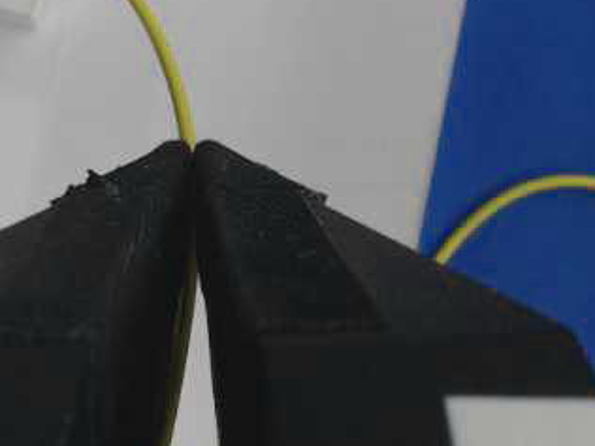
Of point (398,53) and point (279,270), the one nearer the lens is point (279,270).
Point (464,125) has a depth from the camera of 264 mm.
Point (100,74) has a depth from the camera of 245 mm.
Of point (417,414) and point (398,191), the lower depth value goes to point (417,414).
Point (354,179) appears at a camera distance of 258 mm.
